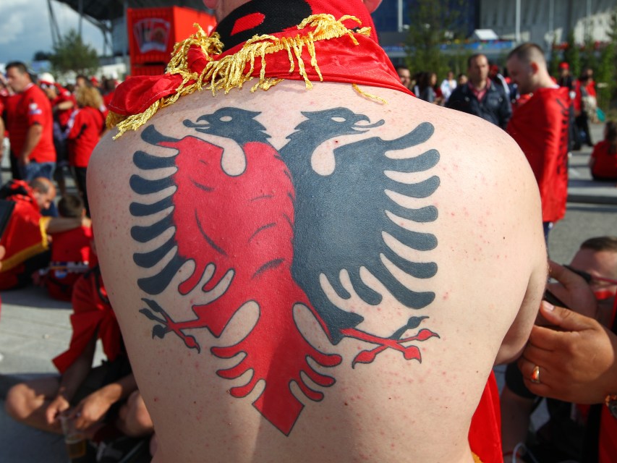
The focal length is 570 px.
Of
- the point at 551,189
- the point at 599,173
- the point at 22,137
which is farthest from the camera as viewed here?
the point at 599,173

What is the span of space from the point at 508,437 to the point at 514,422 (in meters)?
0.07

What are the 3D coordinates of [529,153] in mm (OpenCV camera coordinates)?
(1606, -569, 4137)

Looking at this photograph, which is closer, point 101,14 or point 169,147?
point 169,147

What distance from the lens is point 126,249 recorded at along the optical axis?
3.50 ft

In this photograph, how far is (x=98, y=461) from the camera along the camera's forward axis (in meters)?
2.49

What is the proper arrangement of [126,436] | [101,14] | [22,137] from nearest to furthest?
[126,436] < [22,137] < [101,14]

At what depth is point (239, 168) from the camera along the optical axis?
1.01 metres

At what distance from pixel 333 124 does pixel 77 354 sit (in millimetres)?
2179

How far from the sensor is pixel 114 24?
49274mm

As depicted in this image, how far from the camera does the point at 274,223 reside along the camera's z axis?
3.25 ft

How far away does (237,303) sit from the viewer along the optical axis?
3.27 feet

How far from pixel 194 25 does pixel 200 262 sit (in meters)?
0.62

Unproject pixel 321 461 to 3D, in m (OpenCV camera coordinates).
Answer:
(0.02, 0.41, 1.02)

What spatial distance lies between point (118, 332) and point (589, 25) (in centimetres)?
4373

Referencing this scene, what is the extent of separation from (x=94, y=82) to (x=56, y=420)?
15.7m

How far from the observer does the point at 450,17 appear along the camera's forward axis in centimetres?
1862

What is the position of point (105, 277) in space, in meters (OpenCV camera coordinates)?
(-0.40, 0.09, 1.14)

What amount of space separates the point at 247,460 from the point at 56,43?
45.5 meters

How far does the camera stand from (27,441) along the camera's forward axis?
2822 millimetres

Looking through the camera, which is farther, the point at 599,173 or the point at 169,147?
the point at 599,173

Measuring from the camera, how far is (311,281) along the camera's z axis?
0.98m
